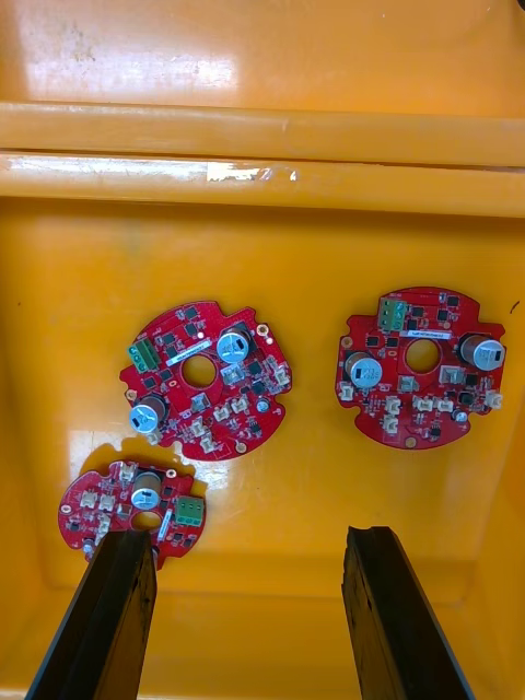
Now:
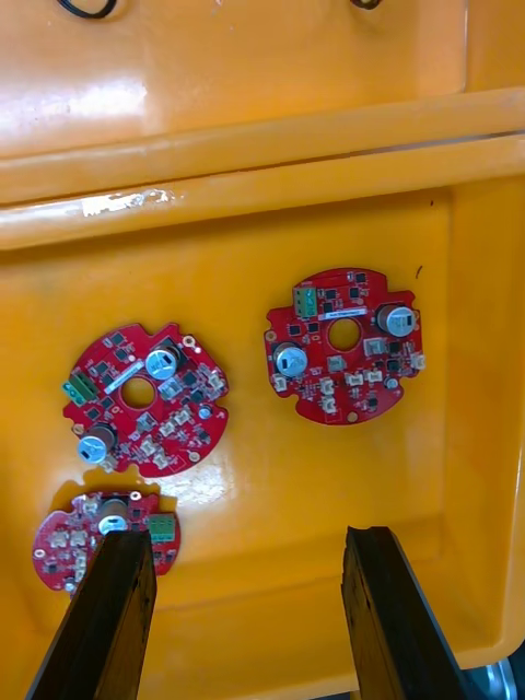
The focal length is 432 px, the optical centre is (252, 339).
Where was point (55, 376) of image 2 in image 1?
[119, 337]
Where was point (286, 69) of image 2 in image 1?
[428, 68]
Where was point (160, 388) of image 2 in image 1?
[222, 372]
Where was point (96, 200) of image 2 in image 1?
[222, 166]
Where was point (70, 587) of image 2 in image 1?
[87, 549]
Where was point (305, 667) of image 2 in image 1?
[305, 685]
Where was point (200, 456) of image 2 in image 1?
[247, 449]
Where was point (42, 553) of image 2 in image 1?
[68, 510]
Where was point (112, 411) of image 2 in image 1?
[169, 384]
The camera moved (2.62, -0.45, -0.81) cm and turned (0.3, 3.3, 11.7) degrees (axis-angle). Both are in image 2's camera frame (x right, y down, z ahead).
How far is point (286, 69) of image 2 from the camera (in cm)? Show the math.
In image 1: (428, 68)
Lens distortion: small
Without the rotation = (428, 68) rotated by (-0.3, -3.3, -11.7) degrees = (343, 49)
Disparity in x = 343 - 286 = 57 px
Pixels from centre = 343 - 252 = 91 px
Depth = (focal length * move right - pixels from centre * move ahead) / disparity = (432 * 2.62 - 91 * (-0.81)) / 57 = (1131.84 - (-73.71)) / 57 = 1205.55 / 57 = 21.1 cm
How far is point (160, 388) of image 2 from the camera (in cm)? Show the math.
In image 1: (222, 372)
Lens distortion: small
Without the rotation = (222, 372) rotated by (-0.3, -3.3, -11.7) degrees = (205, 382)
Disparity in x = 205 - 160 = 45 px
Pixels from centre = 205 - 252 = -47 px
Depth = (focal length * move right - pixels from centre * move ahead) / disparity = (432 * 2.62 - (-47) * (-0.81)) / 45 = (1131.84 - 38.07) / 45 = 1093.77 / 45 = 24.3 cm
